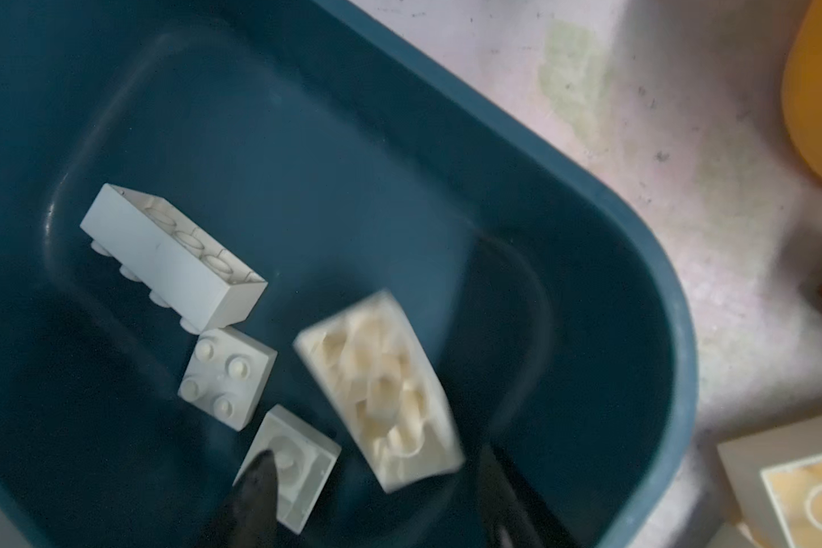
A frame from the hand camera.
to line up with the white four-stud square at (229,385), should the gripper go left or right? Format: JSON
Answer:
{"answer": "left"}
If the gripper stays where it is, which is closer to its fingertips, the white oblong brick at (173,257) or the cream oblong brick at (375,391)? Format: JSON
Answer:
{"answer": "cream oblong brick"}
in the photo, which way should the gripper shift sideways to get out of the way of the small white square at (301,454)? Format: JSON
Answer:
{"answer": "right"}
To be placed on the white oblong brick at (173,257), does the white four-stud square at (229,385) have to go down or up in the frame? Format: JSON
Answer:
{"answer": "up"}
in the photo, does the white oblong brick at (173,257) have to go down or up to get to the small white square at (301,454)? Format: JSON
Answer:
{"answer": "down"}
